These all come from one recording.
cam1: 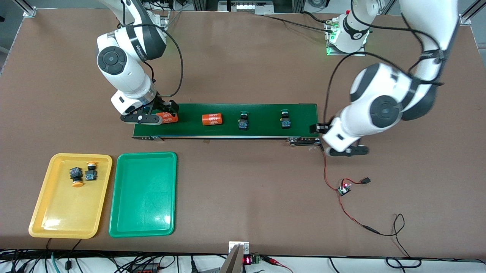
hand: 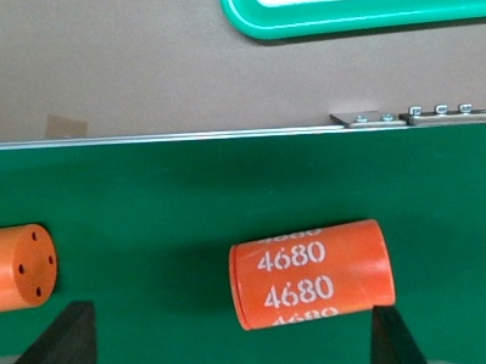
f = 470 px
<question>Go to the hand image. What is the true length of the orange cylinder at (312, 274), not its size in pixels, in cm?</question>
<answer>~8.1cm</answer>
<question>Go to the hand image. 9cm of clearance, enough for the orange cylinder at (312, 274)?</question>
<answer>yes</answer>
